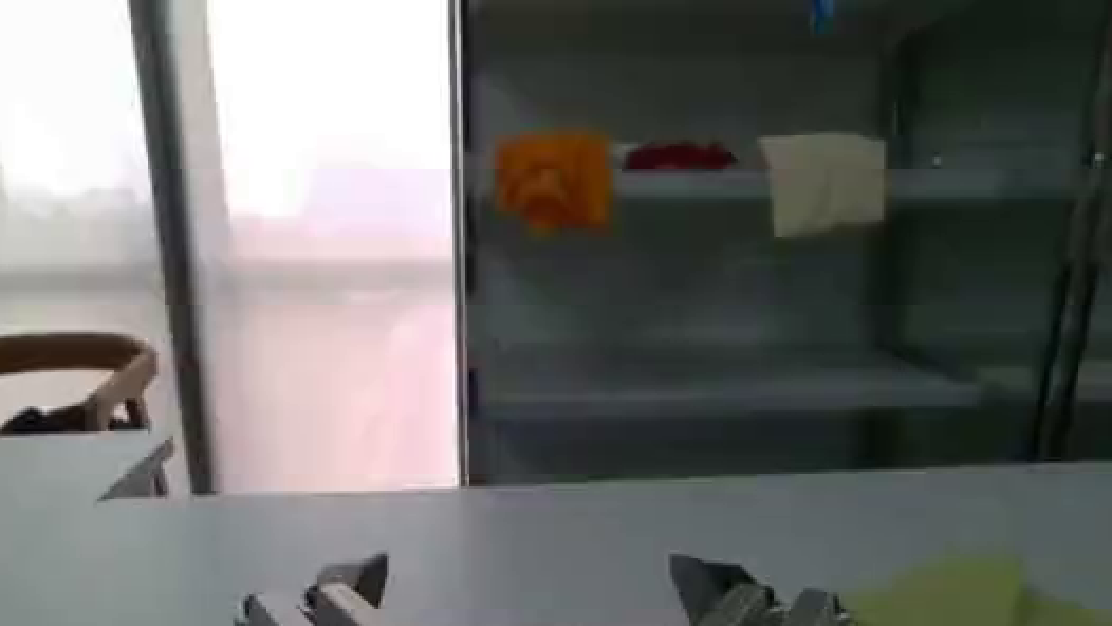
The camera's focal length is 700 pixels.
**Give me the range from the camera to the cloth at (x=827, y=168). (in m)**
1.117m.

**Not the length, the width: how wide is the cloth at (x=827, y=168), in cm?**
19.2cm.

